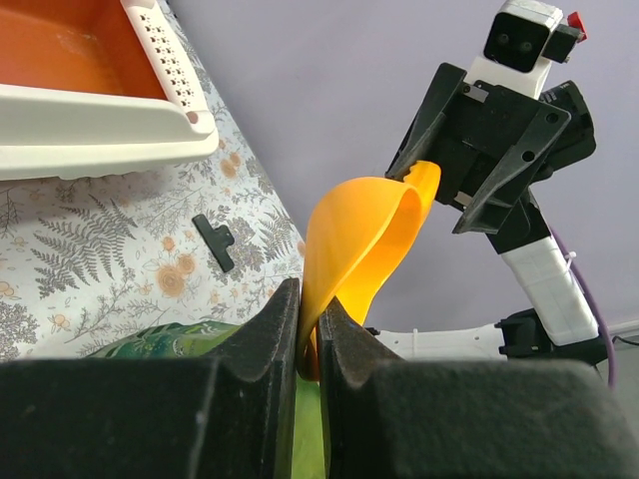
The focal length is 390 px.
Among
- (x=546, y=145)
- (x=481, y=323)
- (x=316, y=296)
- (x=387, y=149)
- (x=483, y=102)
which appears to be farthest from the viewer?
(x=481, y=323)

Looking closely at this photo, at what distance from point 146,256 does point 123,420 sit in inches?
20.87

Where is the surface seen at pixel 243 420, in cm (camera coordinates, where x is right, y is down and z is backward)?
(-0.9, 2.3, -5.0)

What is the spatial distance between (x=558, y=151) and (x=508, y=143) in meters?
0.094

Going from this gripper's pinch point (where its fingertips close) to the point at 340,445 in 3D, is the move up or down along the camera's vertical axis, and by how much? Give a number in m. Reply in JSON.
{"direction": "down", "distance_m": 0.017}

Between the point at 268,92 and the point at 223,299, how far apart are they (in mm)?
460

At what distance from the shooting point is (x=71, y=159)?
35.4 cm

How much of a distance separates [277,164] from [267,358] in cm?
82.9

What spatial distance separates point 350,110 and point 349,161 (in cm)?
10.2

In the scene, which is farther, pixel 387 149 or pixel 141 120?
pixel 387 149

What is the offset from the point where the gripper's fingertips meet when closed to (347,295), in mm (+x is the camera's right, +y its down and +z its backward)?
(17, 5, -25)

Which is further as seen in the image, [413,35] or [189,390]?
[413,35]

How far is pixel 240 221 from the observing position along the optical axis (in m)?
0.713

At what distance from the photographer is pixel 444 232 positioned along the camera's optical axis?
81.8 cm

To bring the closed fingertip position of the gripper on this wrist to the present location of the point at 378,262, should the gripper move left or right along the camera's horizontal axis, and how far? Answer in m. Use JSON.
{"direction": "right", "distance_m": 0.034}

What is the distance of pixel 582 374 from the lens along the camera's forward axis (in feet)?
0.107

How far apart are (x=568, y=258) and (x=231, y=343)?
474 mm

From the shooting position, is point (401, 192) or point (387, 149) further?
point (387, 149)

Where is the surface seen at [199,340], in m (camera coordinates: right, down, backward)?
(-0.092, 0.080, -0.321)

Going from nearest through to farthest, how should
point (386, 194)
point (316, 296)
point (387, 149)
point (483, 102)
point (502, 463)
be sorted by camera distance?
point (502, 463) → point (316, 296) → point (386, 194) → point (483, 102) → point (387, 149)

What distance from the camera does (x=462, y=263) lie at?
0.829 meters

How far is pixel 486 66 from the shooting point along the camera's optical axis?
316 mm

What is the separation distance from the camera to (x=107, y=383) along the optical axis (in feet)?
0.104

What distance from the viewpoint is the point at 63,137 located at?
0.343 m

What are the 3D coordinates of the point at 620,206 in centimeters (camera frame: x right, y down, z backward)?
(54.5, -6.6, -68.2)

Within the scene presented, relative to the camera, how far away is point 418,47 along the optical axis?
70.2 cm

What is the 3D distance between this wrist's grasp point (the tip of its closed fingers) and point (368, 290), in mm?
48
